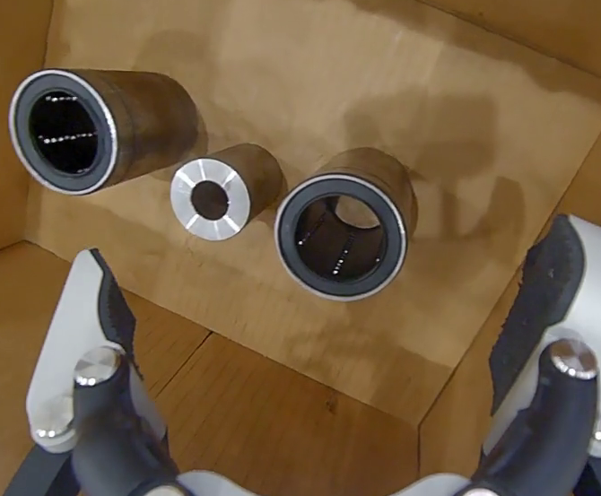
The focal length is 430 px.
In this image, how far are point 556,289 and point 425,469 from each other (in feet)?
0.60

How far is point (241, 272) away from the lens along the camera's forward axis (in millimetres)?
259

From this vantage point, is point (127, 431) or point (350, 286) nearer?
point (127, 431)

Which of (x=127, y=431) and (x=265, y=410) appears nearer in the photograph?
(x=127, y=431)

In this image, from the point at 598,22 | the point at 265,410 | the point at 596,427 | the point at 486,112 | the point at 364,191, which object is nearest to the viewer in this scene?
the point at 596,427

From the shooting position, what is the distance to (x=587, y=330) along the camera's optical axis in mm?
76

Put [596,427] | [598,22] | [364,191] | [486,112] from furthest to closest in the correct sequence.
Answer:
1. [486,112]
2. [364,191]
3. [598,22]
4. [596,427]

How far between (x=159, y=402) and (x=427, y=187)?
0.17 m

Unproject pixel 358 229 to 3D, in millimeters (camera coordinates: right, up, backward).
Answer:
(28, 10, -224)

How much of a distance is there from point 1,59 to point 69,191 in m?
0.10

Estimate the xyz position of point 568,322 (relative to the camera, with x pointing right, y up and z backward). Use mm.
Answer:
(51, -15, -77)

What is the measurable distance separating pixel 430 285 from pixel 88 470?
0.19 m

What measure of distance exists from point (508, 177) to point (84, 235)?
252mm

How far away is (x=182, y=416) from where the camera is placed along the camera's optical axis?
0.22 m

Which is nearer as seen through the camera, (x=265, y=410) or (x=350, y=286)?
(x=350, y=286)

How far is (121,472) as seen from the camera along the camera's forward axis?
70mm

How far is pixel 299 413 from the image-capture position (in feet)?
0.80

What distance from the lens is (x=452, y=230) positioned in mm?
217

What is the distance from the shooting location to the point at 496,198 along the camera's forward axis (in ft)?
0.67

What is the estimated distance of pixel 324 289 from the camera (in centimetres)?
17.0

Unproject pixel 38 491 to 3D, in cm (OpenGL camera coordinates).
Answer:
(-4.7, -4.3, -7.9)

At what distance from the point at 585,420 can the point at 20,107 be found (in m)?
0.22

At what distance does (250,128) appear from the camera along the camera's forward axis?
0.23 meters
